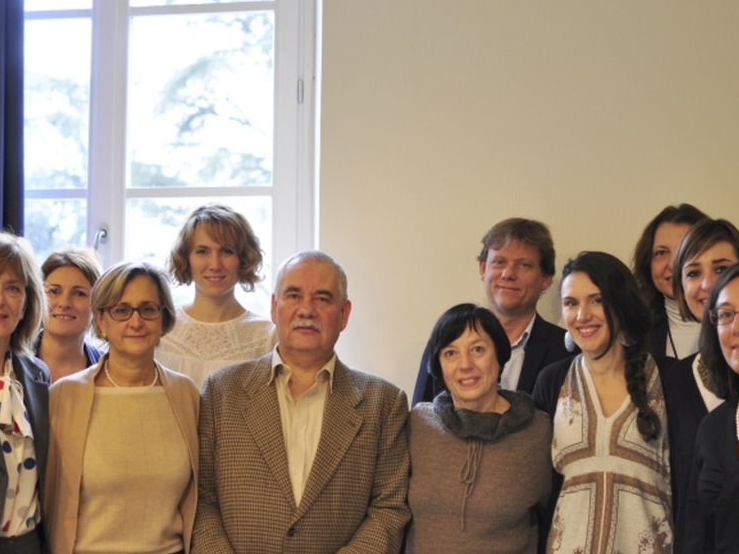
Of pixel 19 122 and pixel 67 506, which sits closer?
pixel 67 506

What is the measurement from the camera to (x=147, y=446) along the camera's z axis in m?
2.52

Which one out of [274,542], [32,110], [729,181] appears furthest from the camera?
[32,110]

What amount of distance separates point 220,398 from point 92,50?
6.98 ft

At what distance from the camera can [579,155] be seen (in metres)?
3.50

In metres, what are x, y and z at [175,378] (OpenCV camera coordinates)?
(-0.53, 0.28, 2.65)

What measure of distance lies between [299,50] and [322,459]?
2057 millimetres

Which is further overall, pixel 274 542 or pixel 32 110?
pixel 32 110

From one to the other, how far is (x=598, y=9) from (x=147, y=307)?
6.62 ft

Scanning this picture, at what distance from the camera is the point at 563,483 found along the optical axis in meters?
2.47

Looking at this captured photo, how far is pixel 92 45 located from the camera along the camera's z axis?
414 centimetres

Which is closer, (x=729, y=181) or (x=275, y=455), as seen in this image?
(x=275, y=455)

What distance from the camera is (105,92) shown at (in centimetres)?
409

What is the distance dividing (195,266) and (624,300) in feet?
4.77

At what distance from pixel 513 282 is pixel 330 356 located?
2.35 feet

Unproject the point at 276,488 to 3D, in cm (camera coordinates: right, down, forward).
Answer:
(-24, 55, 247)

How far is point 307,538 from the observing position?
96.0 inches

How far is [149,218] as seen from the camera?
405 cm

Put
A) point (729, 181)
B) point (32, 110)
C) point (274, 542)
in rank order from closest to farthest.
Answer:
point (274, 542)
point (729, 181)
point (32, 110)

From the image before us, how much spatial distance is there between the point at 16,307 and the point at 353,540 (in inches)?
41.2

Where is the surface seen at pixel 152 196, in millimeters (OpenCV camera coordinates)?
(-905, -336, 4050)

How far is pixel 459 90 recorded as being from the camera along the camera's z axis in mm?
3575

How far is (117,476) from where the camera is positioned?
2461mm
